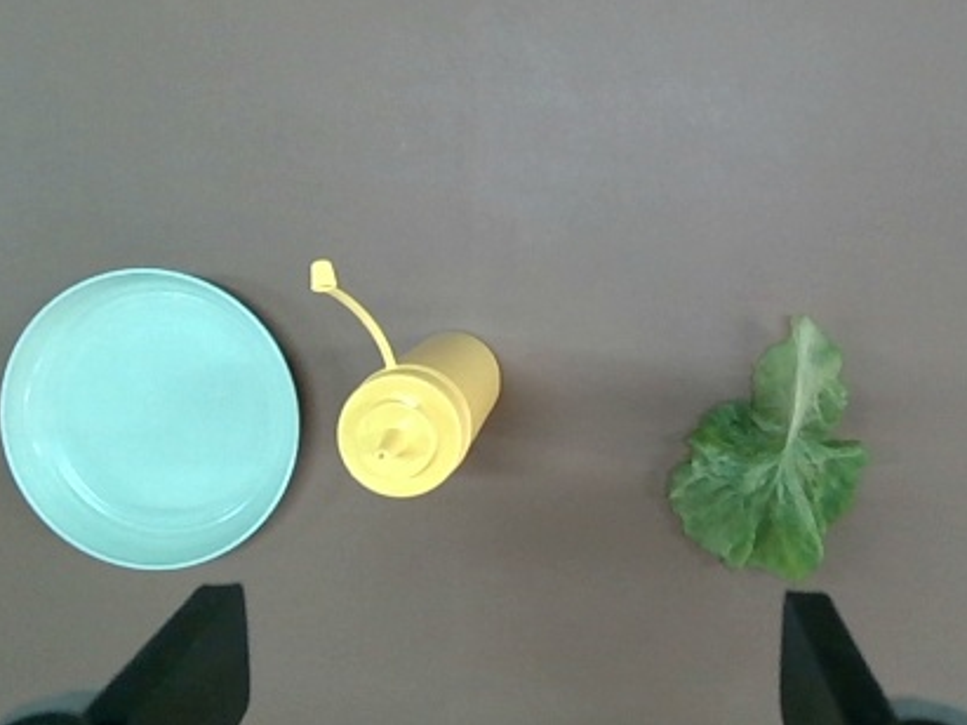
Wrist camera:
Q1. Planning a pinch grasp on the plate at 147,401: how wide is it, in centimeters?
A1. About 19.4 centimeters.

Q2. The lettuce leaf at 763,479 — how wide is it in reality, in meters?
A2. About 0.108 meters.

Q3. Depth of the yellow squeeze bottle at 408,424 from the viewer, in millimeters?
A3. About 435 millimeters.

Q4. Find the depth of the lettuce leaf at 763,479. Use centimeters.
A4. About 58.5 centimeters.

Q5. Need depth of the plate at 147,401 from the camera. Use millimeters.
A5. About 604 millimeters.

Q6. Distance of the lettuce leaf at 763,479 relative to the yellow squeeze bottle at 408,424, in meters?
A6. About 0.256 meters.

